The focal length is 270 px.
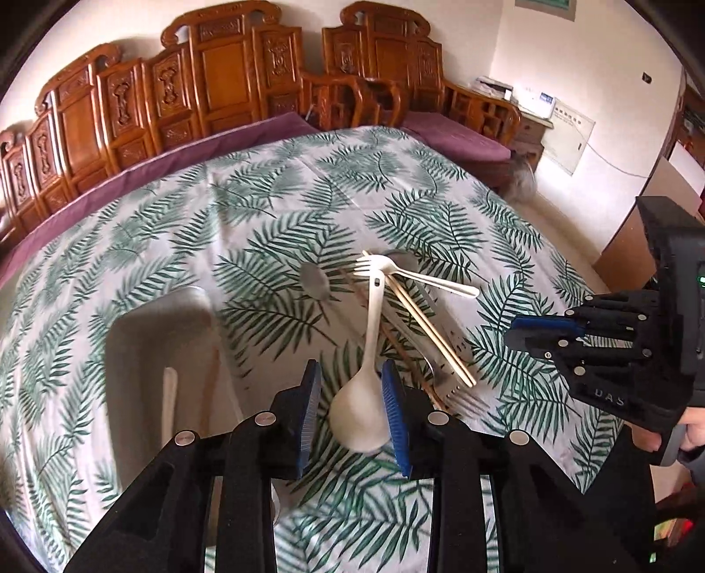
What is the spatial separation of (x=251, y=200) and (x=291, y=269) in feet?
0.56

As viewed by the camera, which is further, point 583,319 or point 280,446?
point 583,319

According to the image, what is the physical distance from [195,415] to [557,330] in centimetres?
29.6

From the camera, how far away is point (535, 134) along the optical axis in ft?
3.62

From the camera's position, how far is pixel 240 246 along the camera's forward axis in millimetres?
321

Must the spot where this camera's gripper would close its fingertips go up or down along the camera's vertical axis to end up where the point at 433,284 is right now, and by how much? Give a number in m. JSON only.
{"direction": "up", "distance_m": 0.052}

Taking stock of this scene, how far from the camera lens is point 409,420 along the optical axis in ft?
0.28

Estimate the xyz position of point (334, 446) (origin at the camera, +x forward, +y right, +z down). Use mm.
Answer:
(196, -14, 118)

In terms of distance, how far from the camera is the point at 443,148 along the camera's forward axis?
817 mm

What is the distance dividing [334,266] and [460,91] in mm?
1417

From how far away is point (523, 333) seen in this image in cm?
16.5

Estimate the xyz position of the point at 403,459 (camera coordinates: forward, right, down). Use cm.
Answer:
(7.3, 1.6, 4.9)

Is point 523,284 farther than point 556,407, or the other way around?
point 523,284

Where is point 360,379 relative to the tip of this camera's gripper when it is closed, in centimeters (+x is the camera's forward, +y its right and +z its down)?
(7.8, 0.7, 2.8)

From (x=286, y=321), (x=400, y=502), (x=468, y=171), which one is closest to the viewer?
(x=400, y=502)

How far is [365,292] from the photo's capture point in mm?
290

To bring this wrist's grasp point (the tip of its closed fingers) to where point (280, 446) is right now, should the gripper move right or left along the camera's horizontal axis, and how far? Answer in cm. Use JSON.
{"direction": "left", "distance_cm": 2.2}

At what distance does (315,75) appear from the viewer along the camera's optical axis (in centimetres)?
77.4

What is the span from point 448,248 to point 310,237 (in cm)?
18.3

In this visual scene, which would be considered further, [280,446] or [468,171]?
[468,171]

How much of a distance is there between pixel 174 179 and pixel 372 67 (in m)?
1.14

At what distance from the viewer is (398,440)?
8.1 centimetres

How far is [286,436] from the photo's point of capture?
7.7 cm

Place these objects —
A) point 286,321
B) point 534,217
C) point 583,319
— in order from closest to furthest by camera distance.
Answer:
point 583,319, point 286,321, point 534,217

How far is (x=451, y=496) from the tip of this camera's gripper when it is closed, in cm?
8.5

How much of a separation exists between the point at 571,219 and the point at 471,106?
3.153 feet

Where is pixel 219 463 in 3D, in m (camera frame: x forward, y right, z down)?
(0.065, -0.040, 0.050)
